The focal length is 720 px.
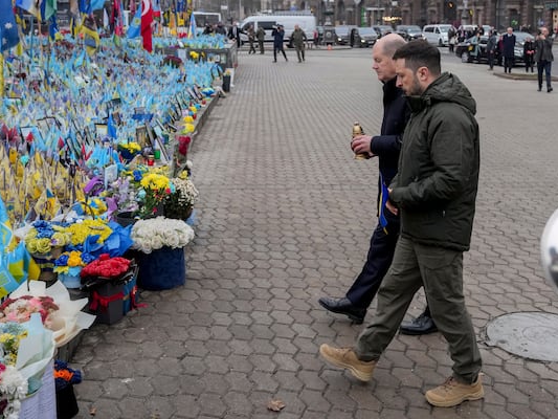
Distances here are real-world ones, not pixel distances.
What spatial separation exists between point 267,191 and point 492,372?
503 cm

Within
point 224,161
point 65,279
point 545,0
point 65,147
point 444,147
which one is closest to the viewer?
point 444,147

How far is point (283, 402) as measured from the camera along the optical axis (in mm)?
3903

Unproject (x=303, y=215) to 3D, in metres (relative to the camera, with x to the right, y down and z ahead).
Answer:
(0.26, 0.06, 7.77)

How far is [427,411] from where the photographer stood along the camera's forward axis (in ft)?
12.6

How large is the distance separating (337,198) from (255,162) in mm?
2684

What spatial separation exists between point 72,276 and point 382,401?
82.3 inches

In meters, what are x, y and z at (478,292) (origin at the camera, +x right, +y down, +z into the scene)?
(1.52, 0.63, 5.50)

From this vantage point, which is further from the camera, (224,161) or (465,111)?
(224,161)

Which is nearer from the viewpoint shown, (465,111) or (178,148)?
(465,111)

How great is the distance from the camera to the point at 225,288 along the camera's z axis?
18.2 feet

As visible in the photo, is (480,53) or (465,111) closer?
(465,111)

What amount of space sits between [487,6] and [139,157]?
6835cm

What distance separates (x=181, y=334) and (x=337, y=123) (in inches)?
434

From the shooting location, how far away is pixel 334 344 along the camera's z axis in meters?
4.60

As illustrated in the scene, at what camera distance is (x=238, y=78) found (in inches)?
1043

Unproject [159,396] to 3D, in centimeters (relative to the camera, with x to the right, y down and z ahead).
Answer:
(-65, 102, 394)

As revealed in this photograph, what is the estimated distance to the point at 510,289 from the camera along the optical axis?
557 centimetres

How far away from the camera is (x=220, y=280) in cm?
573

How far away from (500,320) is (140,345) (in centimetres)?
245

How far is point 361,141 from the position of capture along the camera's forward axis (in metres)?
4.31

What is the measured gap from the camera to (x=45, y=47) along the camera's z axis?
18577 millimetres

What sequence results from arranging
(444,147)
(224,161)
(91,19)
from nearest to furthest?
(444,147) → (224,161) → (91,19)
